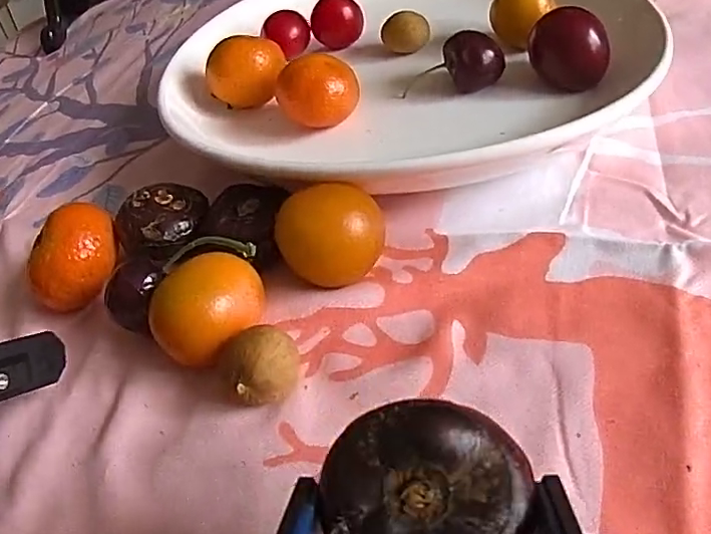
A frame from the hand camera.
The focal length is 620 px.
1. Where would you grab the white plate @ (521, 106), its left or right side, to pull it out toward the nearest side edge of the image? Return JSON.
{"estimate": "right"}
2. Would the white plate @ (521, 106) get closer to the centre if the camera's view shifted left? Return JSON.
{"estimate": "no"}
